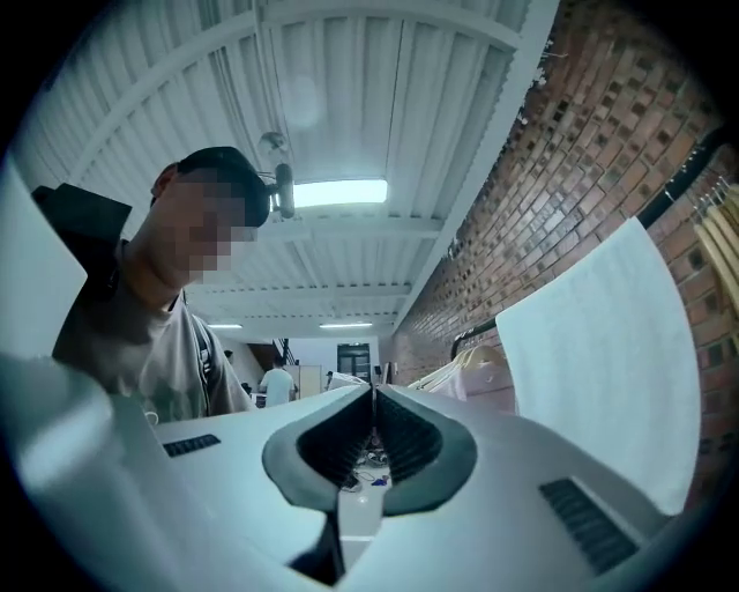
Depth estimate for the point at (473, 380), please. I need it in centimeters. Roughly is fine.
Approx. 49 cm.
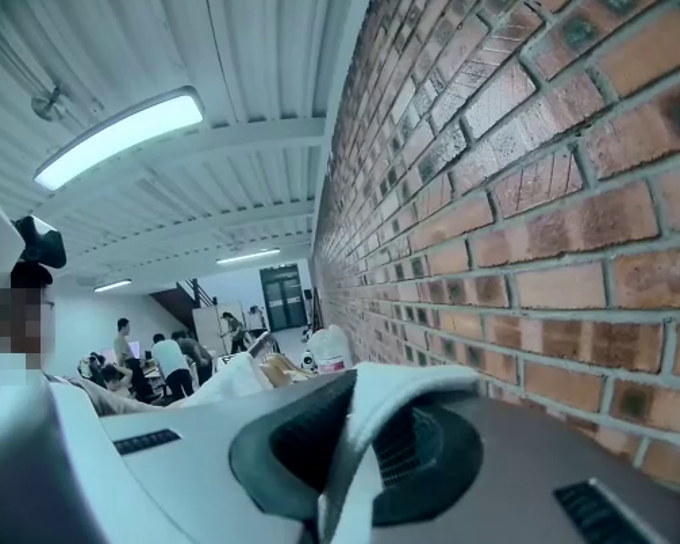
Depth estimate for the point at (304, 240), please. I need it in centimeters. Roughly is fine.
Approx. 411 cm.
